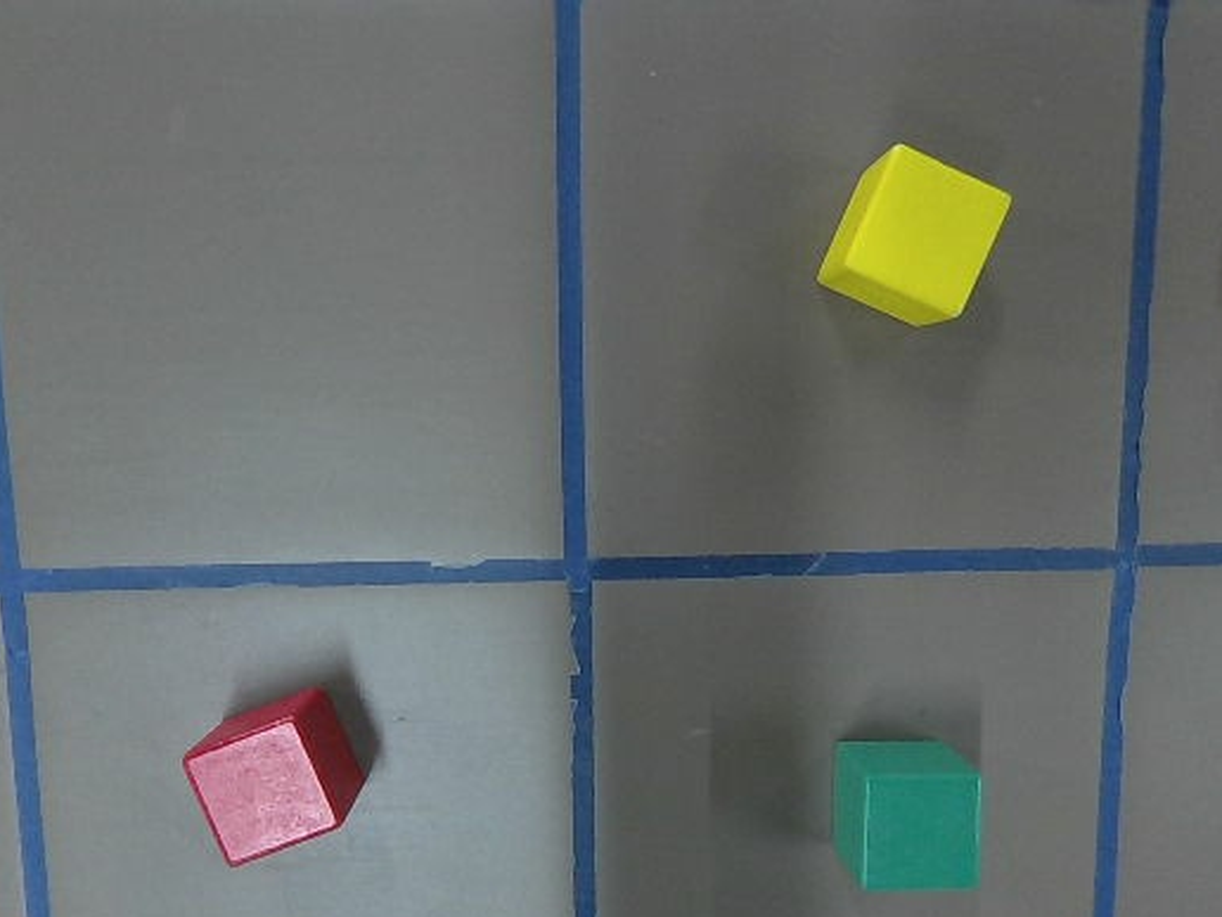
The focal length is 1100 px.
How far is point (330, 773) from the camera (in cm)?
41.5
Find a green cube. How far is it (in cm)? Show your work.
Pixel: (903, 794)
Edge pixels: (834, 816), (981, 816)
Size in the image = 981 - 834 = 147 px
Real size ≈ 5.8 cm
Depth = focal length * real size / size in the image = 1100 * 5.8 / 147 = 43.4 cm
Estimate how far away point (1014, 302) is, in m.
0.417
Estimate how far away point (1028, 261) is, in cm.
41.4
